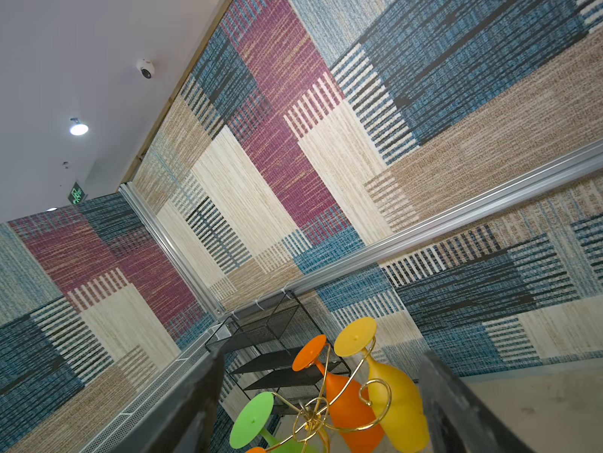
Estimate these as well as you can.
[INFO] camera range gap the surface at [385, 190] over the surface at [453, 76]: 128 mm.
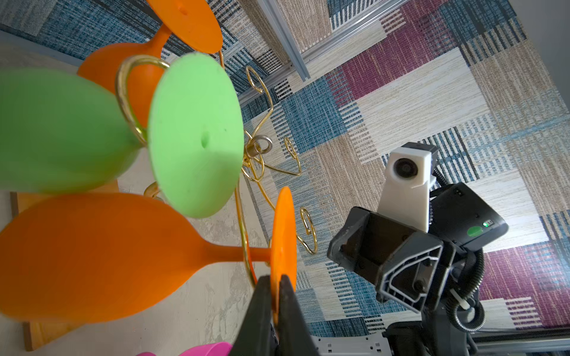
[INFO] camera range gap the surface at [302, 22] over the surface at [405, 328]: 186 mm.
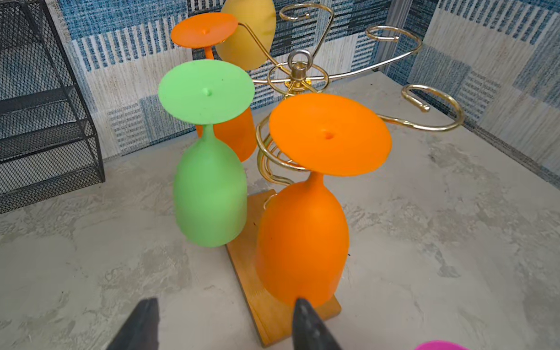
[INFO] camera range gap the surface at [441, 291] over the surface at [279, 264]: 259 mm.
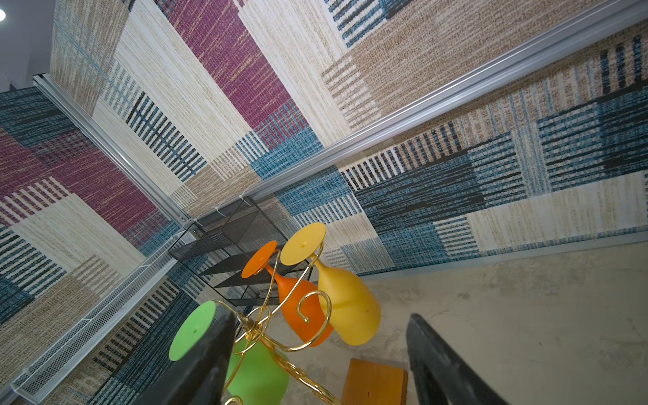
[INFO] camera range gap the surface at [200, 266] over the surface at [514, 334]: 479 mm.
